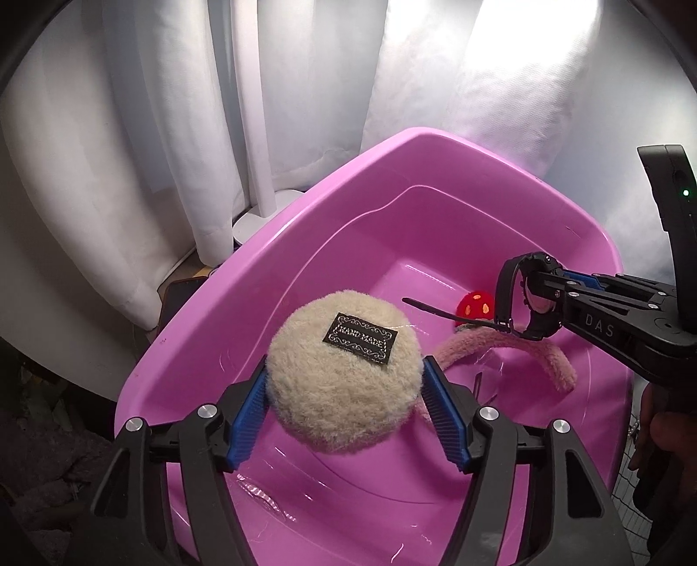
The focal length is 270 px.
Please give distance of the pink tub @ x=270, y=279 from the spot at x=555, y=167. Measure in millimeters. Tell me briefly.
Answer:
Going straight from the pink tub @ x=270, y=279 to the spot at x=555, y=167 covers 335 mm.
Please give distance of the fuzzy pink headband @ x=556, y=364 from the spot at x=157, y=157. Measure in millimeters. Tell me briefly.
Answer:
Going straight from the fuzzy pink headband @ x=556, y=364 to the spot at x=157, y=157 covers 451 mm.
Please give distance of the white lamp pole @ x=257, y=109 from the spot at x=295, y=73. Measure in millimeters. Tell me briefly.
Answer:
Going straight from the white lamp pole @ x=257, y=109 to the spot at x=295, y=73 covers 64 mm.
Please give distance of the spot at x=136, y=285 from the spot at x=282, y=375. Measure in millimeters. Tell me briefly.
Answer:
Going straight from the spot at x=136, y=285 to the spot at x=282, y=375 covers 275 mm.
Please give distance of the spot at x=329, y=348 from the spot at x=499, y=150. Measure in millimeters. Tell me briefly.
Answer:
Going straight from the spot at x=329, y=348 to the spot at x=499, y=150 covers 252 mm.
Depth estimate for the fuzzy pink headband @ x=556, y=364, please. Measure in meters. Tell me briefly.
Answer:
In this image, the depth of the fuzzy pink headband @ x=556, y=364 is roughly 0.166 m.
